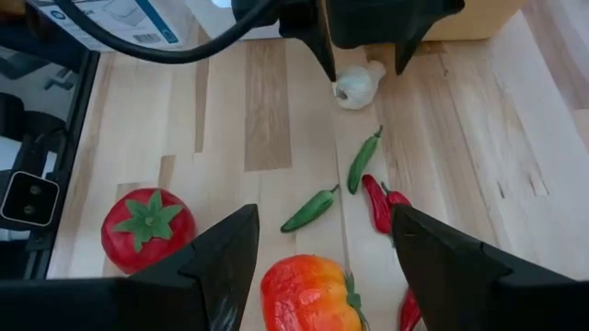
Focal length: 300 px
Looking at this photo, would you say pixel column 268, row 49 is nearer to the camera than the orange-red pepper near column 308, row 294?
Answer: No.
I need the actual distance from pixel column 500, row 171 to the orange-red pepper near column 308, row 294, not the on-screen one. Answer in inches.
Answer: 8.1 in.
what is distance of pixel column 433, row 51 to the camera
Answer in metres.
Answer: 0.320 m.
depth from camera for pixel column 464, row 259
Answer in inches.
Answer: 2.6 in.
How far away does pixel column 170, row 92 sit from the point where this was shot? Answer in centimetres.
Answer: 33.6 cm.
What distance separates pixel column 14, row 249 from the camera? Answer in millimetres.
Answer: 283 mm.
